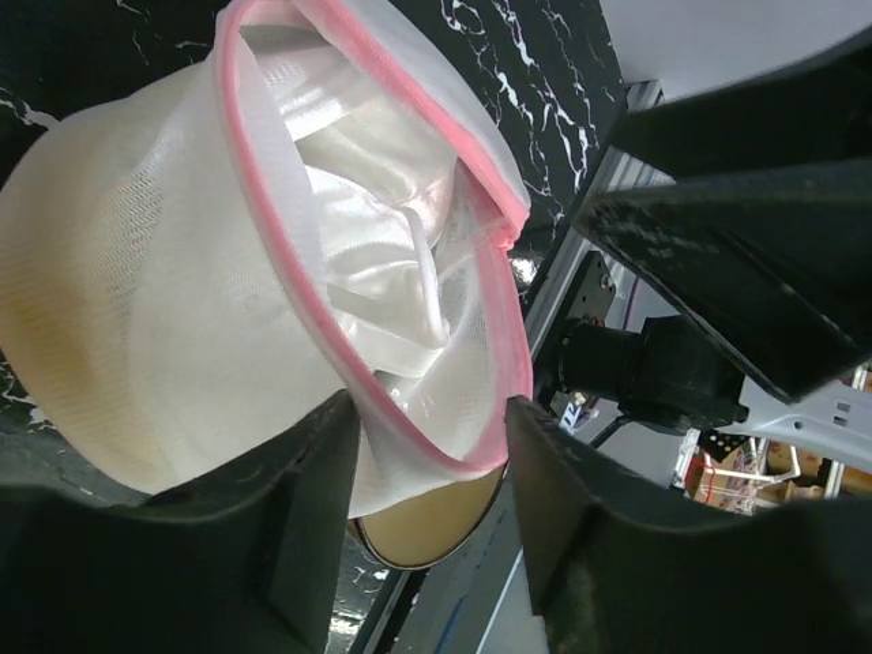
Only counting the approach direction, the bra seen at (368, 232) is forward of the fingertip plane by 0.078m.
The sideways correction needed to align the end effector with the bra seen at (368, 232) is 0.025m to the left.
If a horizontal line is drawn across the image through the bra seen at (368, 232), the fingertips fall below it.
